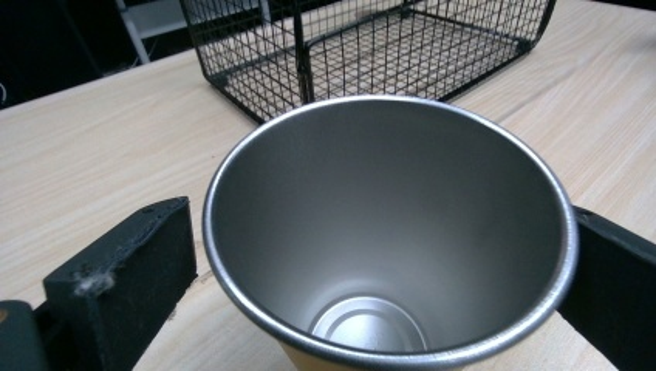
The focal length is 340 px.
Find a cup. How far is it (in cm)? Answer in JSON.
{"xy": [392, 232], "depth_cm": 13.0}
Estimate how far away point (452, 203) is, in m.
0.107
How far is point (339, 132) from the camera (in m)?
0.106
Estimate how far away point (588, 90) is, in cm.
31.9
